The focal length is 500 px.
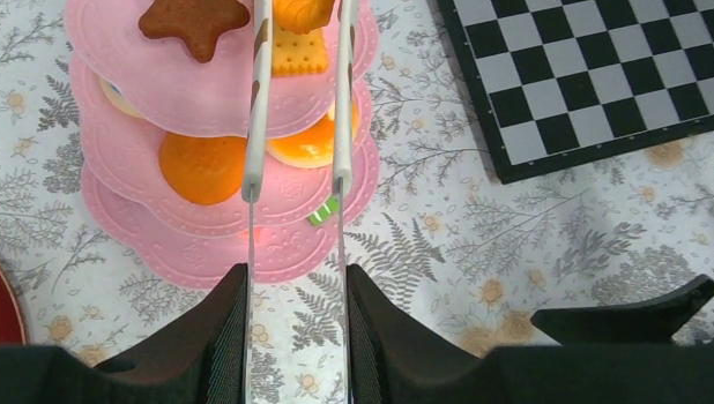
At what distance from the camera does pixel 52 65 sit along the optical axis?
1.414ft

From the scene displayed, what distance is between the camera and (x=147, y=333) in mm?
400

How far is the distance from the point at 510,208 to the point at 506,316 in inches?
3.94

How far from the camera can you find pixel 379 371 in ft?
0.227

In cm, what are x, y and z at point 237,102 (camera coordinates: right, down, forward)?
(-5.8, -4.8, 23.4)

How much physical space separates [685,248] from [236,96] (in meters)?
0.467

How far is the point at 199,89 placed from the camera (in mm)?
230

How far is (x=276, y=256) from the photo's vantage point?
0.423m

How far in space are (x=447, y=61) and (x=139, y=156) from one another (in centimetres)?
31.5

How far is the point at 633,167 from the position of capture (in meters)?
0.512

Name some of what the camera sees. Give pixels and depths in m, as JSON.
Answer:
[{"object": "star biscuit", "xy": [191, 6], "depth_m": 0.227}]

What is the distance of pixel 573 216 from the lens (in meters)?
0.490

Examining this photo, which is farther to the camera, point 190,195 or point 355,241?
point 355,241

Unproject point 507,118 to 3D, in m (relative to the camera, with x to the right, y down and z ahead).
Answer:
(0.138, -0.078, 0.477)

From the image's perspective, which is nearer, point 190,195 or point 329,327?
point 190,195

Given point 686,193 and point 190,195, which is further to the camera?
point 686,193

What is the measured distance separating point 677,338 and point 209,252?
1.417 ft

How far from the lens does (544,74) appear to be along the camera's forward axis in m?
0.492
